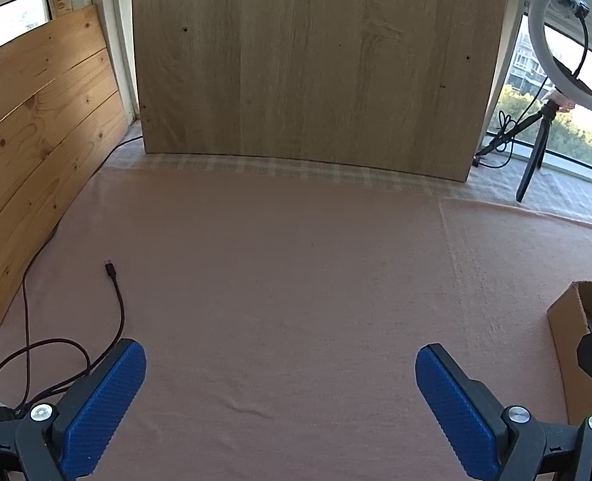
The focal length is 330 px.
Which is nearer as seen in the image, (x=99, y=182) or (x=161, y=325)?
(x=161, y=325)

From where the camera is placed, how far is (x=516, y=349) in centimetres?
30.5

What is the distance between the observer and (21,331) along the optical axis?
0.278 m

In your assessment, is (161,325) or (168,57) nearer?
(161,325)

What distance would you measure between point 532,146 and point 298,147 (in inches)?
21.29

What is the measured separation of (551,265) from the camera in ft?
1.283

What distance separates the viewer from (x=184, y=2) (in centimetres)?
36.0

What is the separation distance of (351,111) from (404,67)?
105 millimetres

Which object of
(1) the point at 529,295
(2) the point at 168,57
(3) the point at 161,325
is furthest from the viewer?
(2) the point at 168,57

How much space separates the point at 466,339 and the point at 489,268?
121 mm

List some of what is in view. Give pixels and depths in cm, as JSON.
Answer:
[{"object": "pink cloth", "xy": [280, 282], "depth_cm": 35.5}]

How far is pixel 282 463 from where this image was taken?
0.231 meters

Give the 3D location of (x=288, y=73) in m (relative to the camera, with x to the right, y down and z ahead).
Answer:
(-0.009, -0.239, 0.427)

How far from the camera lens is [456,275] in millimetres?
373

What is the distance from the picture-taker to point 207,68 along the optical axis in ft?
1.395

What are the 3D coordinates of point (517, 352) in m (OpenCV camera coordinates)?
(0.259, 0.128, 0.301)

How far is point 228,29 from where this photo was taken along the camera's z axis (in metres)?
0.388

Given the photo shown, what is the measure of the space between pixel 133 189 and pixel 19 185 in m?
0.178
